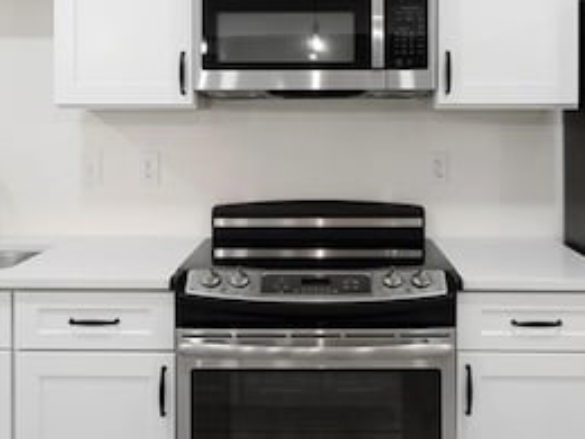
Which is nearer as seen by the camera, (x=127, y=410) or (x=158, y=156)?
(x=127, y=410)

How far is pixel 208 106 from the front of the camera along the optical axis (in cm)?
306

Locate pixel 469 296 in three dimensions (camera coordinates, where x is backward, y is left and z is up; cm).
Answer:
(-246, -48, -20)

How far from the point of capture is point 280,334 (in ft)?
7.95

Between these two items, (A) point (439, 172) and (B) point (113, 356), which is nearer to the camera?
(B) point (113, 356)

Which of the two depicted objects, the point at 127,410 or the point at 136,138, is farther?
the point at 136,138

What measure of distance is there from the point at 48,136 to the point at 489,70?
1.53 metres

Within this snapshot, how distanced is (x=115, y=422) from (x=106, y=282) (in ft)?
1.24

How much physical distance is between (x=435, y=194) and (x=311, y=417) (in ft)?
3.24

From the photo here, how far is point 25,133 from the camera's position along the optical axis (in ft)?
10.3

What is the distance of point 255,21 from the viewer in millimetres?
2639

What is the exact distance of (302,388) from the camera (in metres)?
2.45

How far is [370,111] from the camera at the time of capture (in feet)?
10.0

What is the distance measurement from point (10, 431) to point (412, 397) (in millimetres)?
1091

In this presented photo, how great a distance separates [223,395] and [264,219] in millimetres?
613

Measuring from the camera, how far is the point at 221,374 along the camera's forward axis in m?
2.45

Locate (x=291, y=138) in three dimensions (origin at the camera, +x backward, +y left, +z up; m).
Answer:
(-3.09, 0.00, 0.28)

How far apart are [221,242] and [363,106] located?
686 millimetres

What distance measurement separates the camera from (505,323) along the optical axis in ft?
8.06

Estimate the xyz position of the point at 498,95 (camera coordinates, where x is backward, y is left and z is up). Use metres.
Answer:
(-2.68, -0.63, 0.38)

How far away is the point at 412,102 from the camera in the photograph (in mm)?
3049
